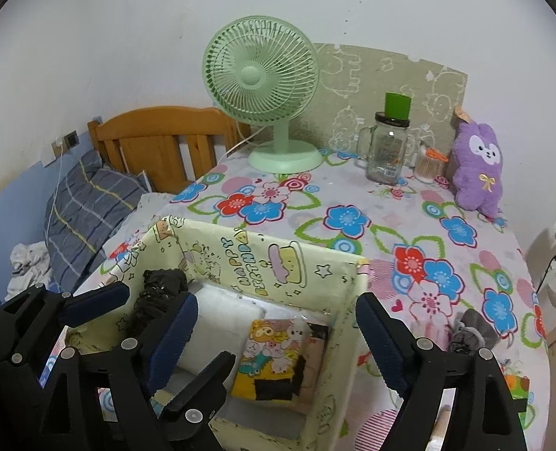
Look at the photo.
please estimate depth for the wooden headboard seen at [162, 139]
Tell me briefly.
It's roughly 754mm from the lens.
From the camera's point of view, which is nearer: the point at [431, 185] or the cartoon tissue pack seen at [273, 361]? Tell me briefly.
The closer one is the cartoon tissue pack seen at [273, 361].
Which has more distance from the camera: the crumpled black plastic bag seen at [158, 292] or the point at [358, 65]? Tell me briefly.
The point at [358, 65] is further away.
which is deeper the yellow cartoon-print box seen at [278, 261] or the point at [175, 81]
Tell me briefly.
The point at [175, 81] is the farther one.
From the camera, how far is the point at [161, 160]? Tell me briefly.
Looks like 825mm.
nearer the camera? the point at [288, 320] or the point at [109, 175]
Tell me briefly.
Closer: the point at [288, 320]
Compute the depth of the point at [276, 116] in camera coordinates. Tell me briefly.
Approximately 400mm.
